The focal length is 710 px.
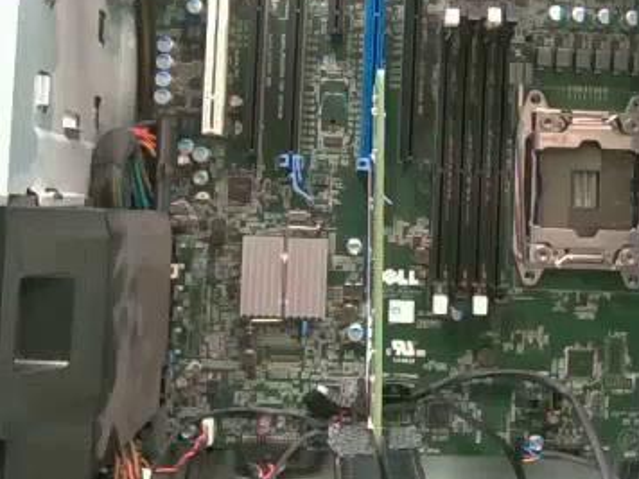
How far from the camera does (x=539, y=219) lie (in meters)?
0.371

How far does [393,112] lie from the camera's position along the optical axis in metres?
0.372

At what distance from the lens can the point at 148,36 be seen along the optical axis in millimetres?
363

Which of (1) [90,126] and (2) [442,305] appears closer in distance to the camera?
(1) [90,126]

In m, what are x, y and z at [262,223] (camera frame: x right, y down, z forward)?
(-0.029, -0.009, 0.372)

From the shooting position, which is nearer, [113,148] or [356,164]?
[113,148]

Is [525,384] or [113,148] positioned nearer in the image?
[113,148]

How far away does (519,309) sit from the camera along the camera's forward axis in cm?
37.3

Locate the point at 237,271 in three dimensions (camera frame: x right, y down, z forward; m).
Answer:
(-0.042, 0.016, 0.374)

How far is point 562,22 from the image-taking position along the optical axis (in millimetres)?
368

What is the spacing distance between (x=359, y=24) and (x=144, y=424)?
0.742 ft

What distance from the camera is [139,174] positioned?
0.365 metres

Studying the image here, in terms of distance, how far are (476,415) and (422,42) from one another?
0.199 metres

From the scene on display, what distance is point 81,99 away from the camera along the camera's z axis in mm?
291

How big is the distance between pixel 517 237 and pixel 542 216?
0.058 ft

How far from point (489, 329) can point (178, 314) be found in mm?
163

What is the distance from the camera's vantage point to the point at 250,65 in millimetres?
371

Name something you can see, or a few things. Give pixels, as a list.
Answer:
- ram [379,252]
